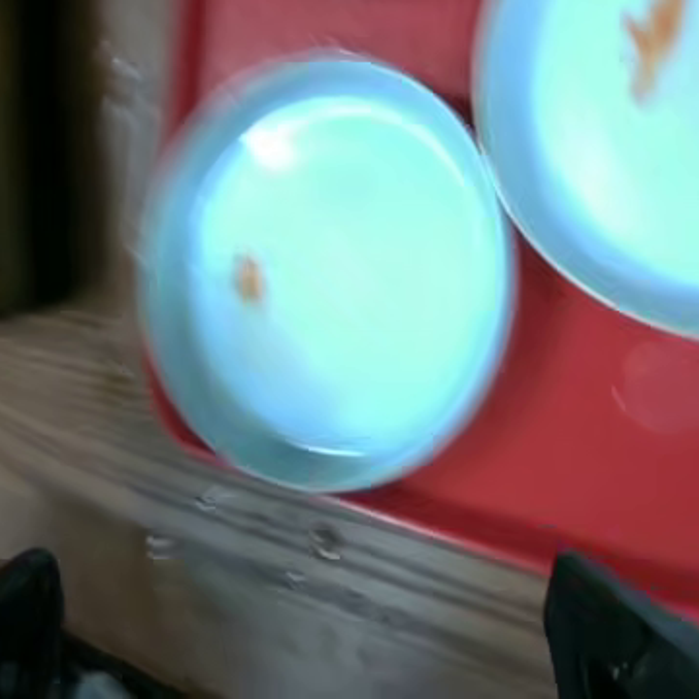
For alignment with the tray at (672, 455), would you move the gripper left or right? Right
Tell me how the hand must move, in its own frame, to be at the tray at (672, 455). Right: 5.0 inches / down: 2.1 inches / forward: 4.3 inches
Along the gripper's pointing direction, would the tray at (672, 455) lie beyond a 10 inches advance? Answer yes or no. No
